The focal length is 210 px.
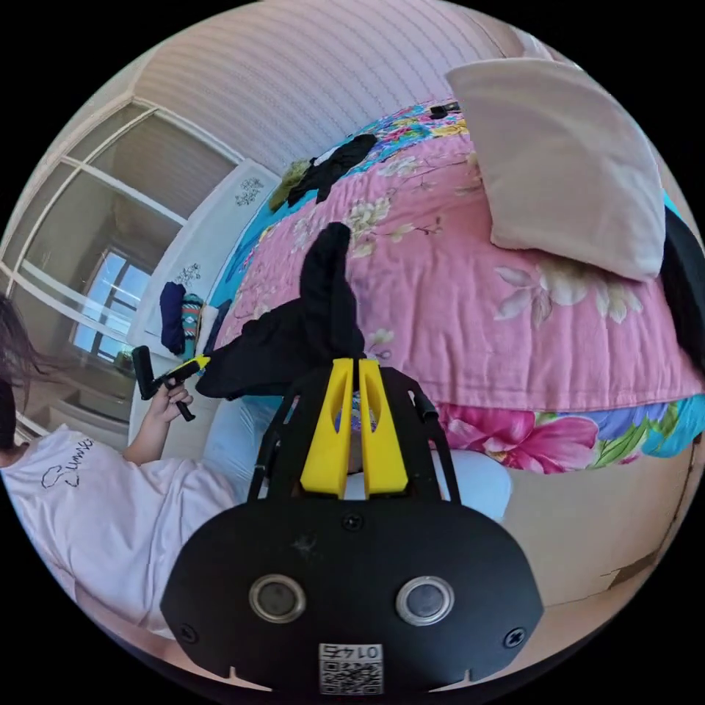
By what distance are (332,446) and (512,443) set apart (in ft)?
0.94

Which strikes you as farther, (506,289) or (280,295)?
(280,295)

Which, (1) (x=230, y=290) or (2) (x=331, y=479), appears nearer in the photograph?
(2) (x=331, y=479)

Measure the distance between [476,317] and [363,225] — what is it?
16.28 inches

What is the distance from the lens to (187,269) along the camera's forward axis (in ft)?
3.88

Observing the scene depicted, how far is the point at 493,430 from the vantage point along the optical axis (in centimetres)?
23.4

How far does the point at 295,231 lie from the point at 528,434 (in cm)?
99.2

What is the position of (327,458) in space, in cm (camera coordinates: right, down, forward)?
(-0.9, 3.4, 6.7)

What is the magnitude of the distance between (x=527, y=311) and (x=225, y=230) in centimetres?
206.8

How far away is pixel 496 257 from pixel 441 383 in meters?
0.22

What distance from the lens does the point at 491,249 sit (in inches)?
10.60

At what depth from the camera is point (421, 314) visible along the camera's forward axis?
0.31 metres

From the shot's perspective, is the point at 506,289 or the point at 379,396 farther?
the point at 506,289

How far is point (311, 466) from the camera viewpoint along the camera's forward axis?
0.06 meters

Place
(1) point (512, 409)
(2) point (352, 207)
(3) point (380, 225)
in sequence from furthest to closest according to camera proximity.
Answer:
(2) point (352, 207), (3) point (380, 225), (1) point (512, 409)

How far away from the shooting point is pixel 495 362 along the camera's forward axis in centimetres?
23.4

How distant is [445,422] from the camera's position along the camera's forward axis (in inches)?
10.89

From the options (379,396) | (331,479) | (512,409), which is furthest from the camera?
(512,409)

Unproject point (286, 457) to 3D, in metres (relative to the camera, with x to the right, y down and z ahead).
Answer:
(-0.024, 0.034, 0.066)

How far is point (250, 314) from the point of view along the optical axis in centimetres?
73.9

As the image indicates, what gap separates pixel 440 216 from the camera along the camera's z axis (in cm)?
35.0

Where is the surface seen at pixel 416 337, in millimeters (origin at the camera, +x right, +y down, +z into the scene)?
(95, -36, 310)

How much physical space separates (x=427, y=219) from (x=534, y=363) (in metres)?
0.35
